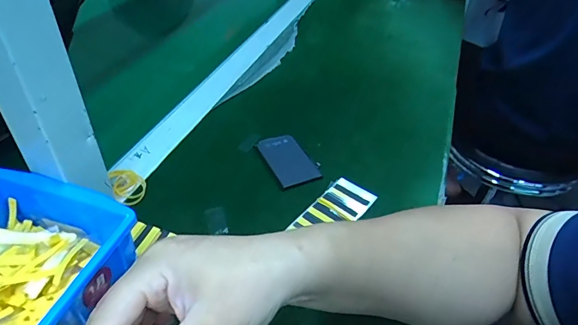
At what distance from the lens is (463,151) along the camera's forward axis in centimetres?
91.5

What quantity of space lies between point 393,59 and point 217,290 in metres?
0.556

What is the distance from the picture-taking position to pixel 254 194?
1.360ft

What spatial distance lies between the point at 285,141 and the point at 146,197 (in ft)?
0.541

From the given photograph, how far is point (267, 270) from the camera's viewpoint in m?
0.208

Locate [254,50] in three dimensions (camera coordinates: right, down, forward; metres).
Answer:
(-0.056, -0.182, 0.654)

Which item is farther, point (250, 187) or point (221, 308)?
point (250, 187)

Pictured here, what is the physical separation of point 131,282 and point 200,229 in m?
0.181

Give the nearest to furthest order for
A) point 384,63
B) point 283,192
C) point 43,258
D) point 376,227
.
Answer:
point 376,227, point 43,258, point 283,192, point 384,63

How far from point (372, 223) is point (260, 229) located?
0.454 feet

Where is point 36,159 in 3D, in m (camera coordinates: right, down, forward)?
(-0.198, -0.002, 0.316)

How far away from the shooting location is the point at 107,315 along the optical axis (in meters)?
0.191

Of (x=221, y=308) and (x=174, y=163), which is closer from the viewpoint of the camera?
(x=221, y=308)

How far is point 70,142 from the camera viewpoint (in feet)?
1.018

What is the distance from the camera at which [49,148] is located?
0.295 meters

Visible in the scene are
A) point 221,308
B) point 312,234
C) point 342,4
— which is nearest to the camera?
point 221,308

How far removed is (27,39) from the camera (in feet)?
0.831

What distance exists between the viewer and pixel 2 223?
0.337 metres

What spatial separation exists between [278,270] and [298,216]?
0.597 ft

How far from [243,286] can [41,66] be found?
0.668 feet

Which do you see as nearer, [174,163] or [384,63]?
[174,163]

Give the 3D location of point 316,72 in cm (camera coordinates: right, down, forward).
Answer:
(4.2, -14.0, 62.6)

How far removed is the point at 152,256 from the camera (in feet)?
0.664
